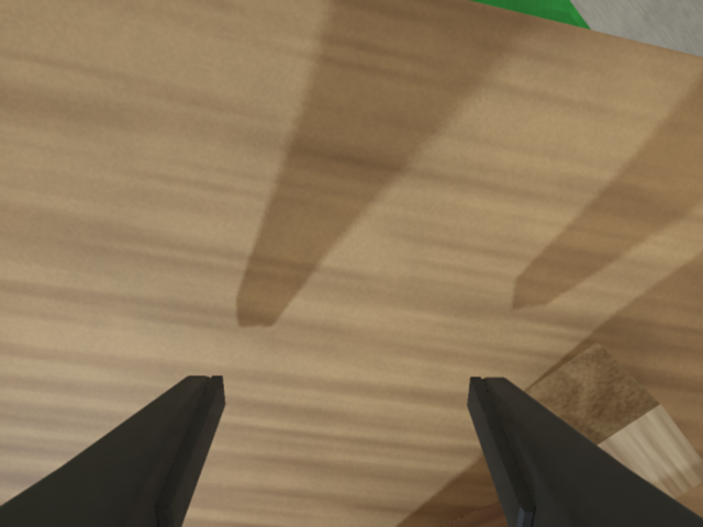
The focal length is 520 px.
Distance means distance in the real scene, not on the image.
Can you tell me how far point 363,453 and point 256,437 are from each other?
2.4 cm

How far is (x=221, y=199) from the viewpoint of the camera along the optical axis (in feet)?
0.30

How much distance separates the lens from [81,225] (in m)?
0.09

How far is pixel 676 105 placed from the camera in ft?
0.30

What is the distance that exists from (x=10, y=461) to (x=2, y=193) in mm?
59

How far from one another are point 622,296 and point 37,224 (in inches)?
4.45

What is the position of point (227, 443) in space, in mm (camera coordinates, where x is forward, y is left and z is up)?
(112, 27, -39)

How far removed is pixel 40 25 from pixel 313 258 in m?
0.06

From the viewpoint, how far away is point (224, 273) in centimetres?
9.8

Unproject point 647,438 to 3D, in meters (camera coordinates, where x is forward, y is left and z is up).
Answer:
(0.091, -0.052, -0.031)

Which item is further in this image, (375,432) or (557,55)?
(375,432)

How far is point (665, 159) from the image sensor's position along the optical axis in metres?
0.10

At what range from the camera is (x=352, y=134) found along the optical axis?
9.0 cm

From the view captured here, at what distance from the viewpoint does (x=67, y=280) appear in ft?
0.32

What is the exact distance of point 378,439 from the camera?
0.11 meters

